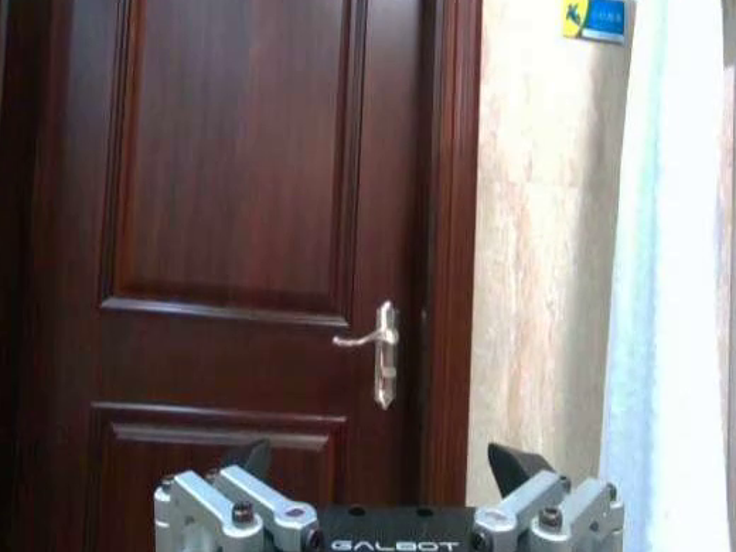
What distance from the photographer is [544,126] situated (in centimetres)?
83.5

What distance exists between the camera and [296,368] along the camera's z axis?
2.736 feet

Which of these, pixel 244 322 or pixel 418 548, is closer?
pixel 418 548

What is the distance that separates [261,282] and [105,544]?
43.1cm

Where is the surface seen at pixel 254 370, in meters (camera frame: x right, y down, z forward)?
(-0.206, 0.128, 0.822)

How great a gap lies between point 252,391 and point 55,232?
15.75 inches

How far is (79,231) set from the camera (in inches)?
31.33

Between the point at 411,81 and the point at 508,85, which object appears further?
the point at 411,81

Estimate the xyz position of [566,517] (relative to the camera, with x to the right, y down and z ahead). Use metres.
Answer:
(0.058, 0.053, 0.132)

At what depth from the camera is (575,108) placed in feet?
2.775

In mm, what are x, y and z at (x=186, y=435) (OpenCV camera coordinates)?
(-322, 212, 797)

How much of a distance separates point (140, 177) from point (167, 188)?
0.160ft

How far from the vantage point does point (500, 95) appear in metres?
0.829

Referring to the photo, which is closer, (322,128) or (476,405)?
(476,405)

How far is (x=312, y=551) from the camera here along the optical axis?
0.126 meters

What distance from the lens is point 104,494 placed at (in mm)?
769

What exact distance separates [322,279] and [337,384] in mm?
148

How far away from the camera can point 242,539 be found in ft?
0.424

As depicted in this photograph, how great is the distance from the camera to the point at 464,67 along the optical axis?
804 millimetres

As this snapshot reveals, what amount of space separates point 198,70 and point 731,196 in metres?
1.004

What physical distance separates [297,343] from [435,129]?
1.240 ft
